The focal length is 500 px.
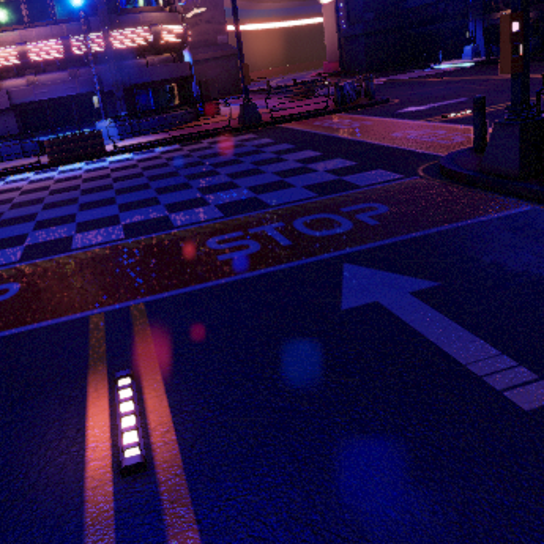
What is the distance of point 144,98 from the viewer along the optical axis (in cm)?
2281

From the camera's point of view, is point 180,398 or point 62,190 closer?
point 180,398

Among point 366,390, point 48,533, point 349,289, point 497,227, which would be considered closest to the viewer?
point 48,533

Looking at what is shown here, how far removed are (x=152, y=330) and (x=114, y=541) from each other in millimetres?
2513

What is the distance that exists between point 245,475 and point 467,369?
196 centimetres

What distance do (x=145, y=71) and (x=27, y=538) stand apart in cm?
2197

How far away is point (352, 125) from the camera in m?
17.2

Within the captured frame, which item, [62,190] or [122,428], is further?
[62,190]

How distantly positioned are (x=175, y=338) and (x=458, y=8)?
44805 millimetres

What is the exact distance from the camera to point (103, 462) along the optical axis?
12.1ft

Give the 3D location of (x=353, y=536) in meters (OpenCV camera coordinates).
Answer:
(0.41, 1.41, 3.04)

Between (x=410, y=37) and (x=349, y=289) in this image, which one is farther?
(x=410, y=37)

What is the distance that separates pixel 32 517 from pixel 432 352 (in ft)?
10.7

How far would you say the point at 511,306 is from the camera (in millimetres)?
5124

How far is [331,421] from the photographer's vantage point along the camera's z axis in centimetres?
389

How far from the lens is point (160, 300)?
19.9ft

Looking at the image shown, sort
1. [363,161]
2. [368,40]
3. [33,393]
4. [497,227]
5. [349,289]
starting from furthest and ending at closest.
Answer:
[368,40] → [363,161] → [497,227] → [349,289] → [33,393]

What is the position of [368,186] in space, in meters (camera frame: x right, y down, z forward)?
(1.75, -1.65, 9.65)

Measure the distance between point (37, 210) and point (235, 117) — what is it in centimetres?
1428

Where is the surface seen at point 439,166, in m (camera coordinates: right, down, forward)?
(3.27, -2.17, 10.41)

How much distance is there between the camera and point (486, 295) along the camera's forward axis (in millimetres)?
5365

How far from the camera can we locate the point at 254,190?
1055cm

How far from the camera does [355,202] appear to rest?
8.81m
